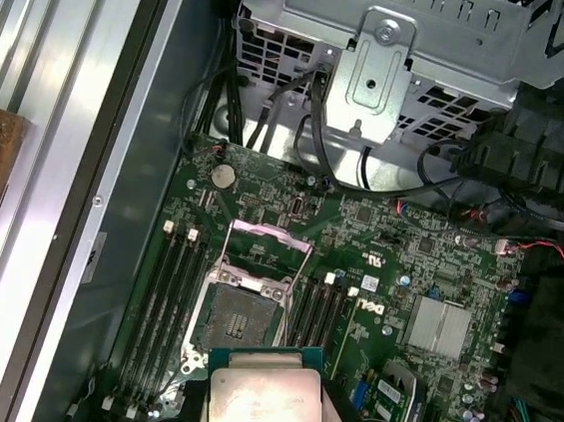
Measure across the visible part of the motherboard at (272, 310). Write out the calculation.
Actual size: about 31.0 cm
Edges: (141, 267), (497, 385)
Size in pixels = sqrt((497 - 141)^2 + (385 - 267)^2) = 375 px
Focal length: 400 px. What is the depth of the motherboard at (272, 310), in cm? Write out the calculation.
Depth = focal length * actual size / size in pixels = 400 * 31.0 / 375 = 33.1 cm
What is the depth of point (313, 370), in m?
0.15
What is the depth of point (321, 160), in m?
0.29
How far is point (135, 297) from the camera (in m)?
0.33
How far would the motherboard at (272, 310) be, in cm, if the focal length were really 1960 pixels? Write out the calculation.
Depth = focal length * actual size / size in pixels = 1960 * 31.0 / 375 = 162.0 cm
